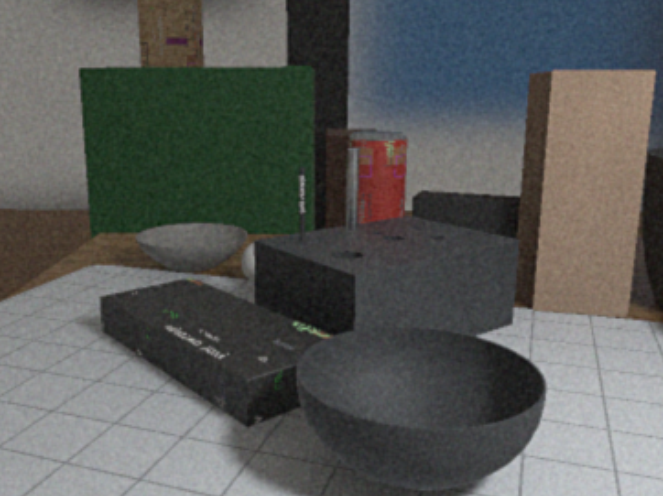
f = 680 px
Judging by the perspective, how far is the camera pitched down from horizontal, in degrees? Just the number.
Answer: 14
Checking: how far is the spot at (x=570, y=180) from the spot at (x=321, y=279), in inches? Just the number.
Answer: 9
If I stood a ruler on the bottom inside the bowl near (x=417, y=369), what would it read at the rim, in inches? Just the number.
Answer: 2
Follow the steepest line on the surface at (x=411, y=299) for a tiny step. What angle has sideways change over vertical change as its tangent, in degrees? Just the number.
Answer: 0
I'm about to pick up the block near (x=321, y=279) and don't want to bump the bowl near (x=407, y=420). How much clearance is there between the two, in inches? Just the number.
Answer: 2
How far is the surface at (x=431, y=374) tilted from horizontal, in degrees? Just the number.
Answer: 59
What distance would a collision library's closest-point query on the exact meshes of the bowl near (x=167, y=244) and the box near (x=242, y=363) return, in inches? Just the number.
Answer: 3
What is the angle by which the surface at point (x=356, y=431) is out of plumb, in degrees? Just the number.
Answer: 5
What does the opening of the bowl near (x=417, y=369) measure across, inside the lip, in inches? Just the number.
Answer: 4
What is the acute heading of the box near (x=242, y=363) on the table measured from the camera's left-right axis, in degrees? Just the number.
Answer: 48
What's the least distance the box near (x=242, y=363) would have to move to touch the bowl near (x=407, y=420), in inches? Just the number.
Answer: 1
